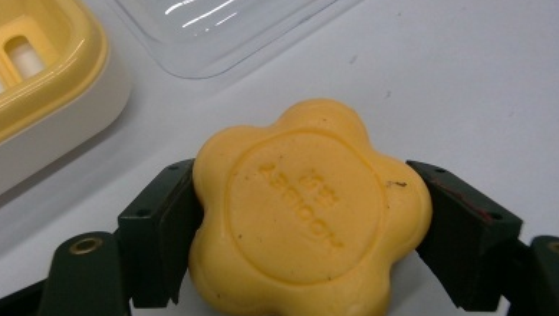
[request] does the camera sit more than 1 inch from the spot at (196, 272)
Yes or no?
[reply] yes
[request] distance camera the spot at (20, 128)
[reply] Somewhere near 3.6 inches.
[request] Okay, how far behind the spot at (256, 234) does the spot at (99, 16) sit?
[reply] I'd say 3.3 inches.
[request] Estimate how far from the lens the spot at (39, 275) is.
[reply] Roughly 4.0 inches.
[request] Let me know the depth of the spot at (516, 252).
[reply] Its depth is about 2.6 inches.
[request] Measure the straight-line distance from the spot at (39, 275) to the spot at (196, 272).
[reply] I get 2.9 inches.
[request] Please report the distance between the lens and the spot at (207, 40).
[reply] Roughly 5.6 inches from the viewpoint.
